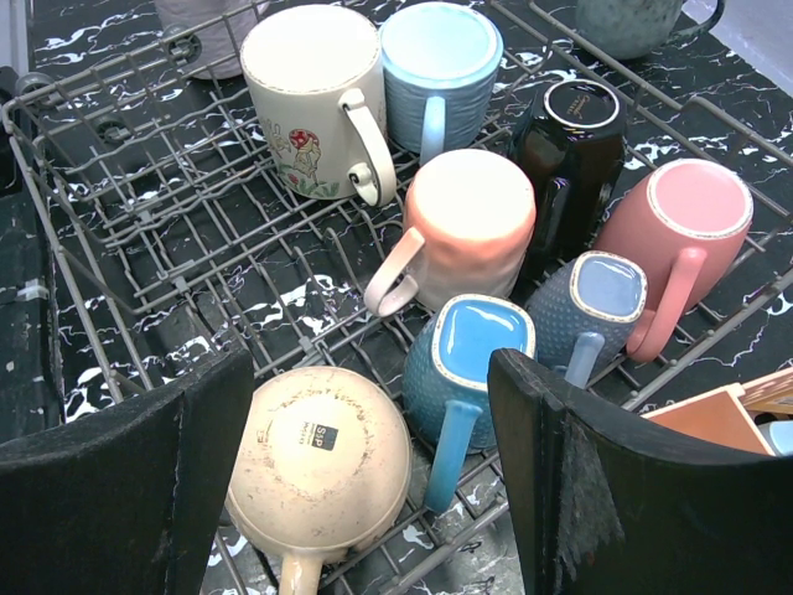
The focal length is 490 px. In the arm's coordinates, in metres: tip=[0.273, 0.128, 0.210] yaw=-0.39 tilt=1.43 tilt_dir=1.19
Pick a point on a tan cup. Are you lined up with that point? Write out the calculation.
Tan cup: pixel (317, 489)
Going straight down, the gripper lands at: (386, 444)
Error right in the picture ≈ -0.030 m
Error up in the picture ≈ -0.021 m
Picture right, in the arm's axes = (cos(yaw), sin(yaw)) = (cos(-0.39), sin(-0.39)) = (0.925, -0.380)
Picture up, in the arm's axes = (-sin(yaw), cos(yaw)) = (0.380, 0.925)
Move = error right × picture right + error up × picture up = -0.030 × (0.925, -0.380) + (-0.021) × (0.380, 0.925) = (-0.036, -0.008) m
Goal = tip + move = (0.273, 0.128) + (-0.036, -0.008) = (0.237, 0.120) m
Distance to move = √((-0.036)² + (-0.008)²) = 0.037 m
Lined up (within 0.02 m)? 0.037 ≥ 0.02, so no
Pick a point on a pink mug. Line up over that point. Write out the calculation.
Pink mug: pixel (682, 223)
Going straight down, the gripper lands at: (386, 444)
Error right in the picture ≈ 0.167 m
Error up in the picture ≈ 0.115 m
Picture right, in the arm's axes = (cos(yaw), sin(yaw)) = (cos(-0.39), sin(-0.39)) = (0.925, -0.380)
Picture up, in the arm's axes = (-sin(yaw), cos(yaw)) = (0.380, 0.925)
Move = error right × picture right + error up × picture up = 0.167 × (0.925, -0.380) + 0.115 × (0.380, 0.925) = (0.198, 0.043) m
Goal = tip + move = (0.273, 0.128) + (0.198, 0.043) = (0.471, 0.171) m
Distance to move = √(0.198² + 0.043²) = 0.203 m
Already lined up (within 0.02 m)? 0.203 ≥ 0.02, so no
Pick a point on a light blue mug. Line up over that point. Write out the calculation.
Light blue mug: pixel (441, 48)
Going straight down, the gripper lands at: (386, 444)
Error right in the picture ≈ 0.043 m
Error up in the picture ≈ 0.302 m
Picture right, in the arm's axes = (cos(yaw), sin(yaw)) = (cos(-0.39), sin(-0.39)) = (0.925, -0.380)
Picture up, in the arm's axes = (-sin(yaw), cos(yaw)) = (0.380, 0.925)
Move = error right × picture right + error up × picture up = 0.043 × (0.925, -0.380) + 0.302 × (0.380, 0.925) = (0.155, 0.263) m
Goal = tip + move = (0.273, 0.128) + (0.155, 0.263) = (0.428, 0.391) m
Distance to move = √(0.155² + 0.263²) = 0.305 m
Already lined up (within 0.02 m)? 0.305 ≥ 0.02, so no
